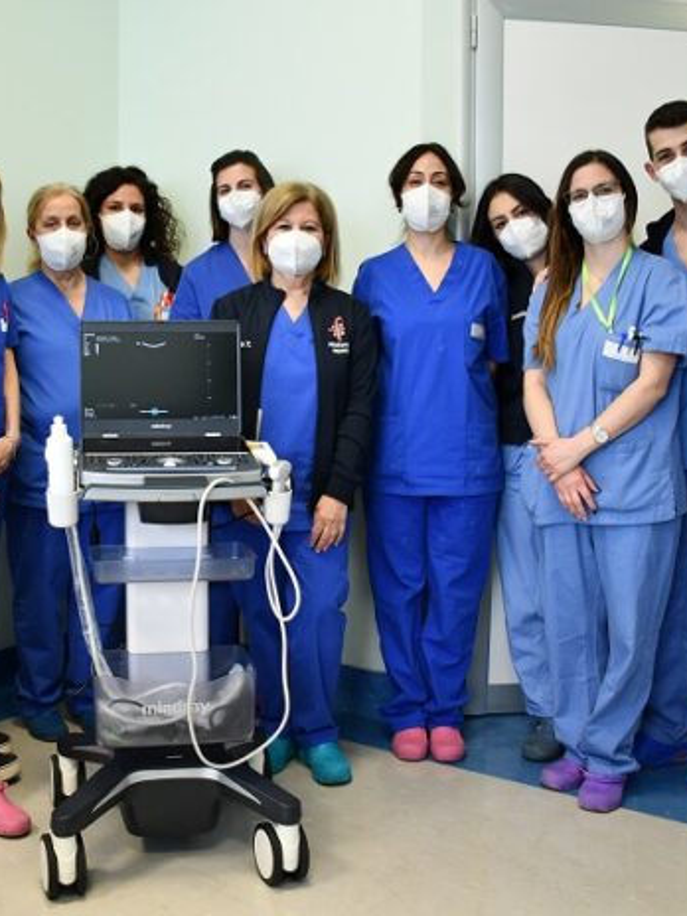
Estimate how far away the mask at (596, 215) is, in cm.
245.0
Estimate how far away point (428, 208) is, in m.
2.70
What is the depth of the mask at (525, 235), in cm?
293.0
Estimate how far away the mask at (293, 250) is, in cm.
269.0
